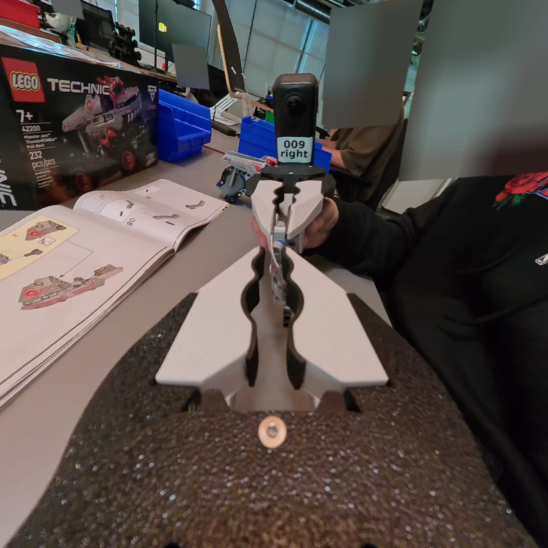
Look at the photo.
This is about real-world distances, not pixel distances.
Report the point-to-point distance between point (231, 220) and point (418, 339). No need to be exact. Say it as you would aloud.
Answer:
thirty-one centimetres
Along the camera's depth axis, how much farther is point (424, 200) than point (231, 220)? No need to be exact. Say it as you would aloud.
Answer:
three hundred ten centimetres
Taking depth into account, what's the distance between point (424, 200) and point (474, 245)? No need to be exact. Say it as you would aloud.
Answer:
three hundred ninety-six centimetres
